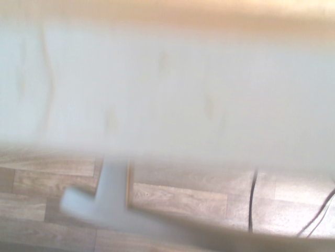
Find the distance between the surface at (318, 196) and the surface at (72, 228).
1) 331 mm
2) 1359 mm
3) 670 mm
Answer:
3
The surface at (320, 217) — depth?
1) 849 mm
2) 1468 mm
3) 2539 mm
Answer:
1
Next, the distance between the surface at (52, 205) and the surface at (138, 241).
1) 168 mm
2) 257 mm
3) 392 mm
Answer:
2
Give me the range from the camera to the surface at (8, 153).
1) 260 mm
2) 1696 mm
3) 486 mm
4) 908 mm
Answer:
4
